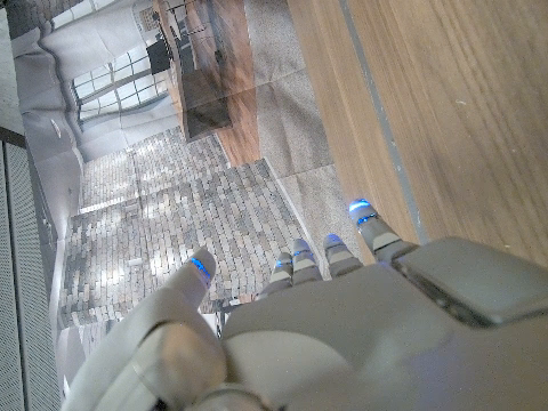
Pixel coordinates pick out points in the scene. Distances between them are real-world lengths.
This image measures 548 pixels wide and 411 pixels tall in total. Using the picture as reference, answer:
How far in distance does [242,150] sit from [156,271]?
13.74 inches

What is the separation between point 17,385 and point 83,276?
0.98 meters

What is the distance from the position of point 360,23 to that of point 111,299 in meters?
0.72

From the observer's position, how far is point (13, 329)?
3.386 ft

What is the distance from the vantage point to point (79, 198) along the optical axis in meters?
0.64

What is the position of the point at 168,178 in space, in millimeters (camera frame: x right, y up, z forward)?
(-272, 63, 618)

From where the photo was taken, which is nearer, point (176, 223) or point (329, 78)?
point (329, 78)

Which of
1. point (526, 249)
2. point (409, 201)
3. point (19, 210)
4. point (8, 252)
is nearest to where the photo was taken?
point (526, 249)

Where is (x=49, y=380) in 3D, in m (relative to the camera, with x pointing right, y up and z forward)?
(-1.166, -0.839, 1.127)

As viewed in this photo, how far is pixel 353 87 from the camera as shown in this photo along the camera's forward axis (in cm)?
34.0

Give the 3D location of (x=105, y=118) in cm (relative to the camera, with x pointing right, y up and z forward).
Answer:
(-46.3, 22.1, 64.5)

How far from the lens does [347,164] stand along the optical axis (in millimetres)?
446

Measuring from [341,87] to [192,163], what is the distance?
0.38m

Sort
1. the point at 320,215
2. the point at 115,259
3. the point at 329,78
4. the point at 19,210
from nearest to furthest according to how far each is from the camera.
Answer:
the point at 329,78, the point at 320,215, the point at 115,259, the point at 19,210

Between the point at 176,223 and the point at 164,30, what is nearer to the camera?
the point at 176,223

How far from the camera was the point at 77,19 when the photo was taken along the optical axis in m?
0.69

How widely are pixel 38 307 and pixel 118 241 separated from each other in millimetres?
1090

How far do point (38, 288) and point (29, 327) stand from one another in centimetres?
18.4

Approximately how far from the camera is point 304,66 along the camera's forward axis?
0.61 meters

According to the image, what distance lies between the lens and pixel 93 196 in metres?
0.64

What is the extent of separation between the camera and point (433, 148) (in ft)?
0.70

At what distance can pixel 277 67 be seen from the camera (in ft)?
2.02

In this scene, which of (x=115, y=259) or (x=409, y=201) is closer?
(x=409, y=201)
